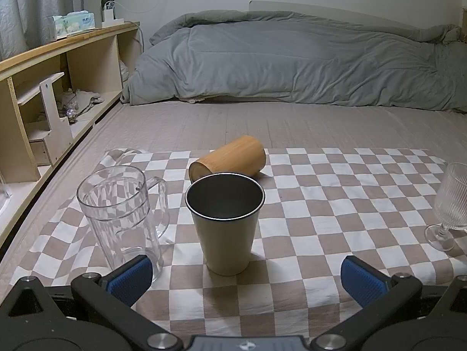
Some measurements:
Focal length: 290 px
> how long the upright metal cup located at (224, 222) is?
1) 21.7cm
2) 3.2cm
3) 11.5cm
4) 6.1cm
3
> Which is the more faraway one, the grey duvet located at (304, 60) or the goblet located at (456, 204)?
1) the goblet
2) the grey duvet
2
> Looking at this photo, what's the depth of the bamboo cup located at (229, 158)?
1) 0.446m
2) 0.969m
1
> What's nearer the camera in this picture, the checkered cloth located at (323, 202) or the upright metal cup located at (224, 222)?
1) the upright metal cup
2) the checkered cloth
1
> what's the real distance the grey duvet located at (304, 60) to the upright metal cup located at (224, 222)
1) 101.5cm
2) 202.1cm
1
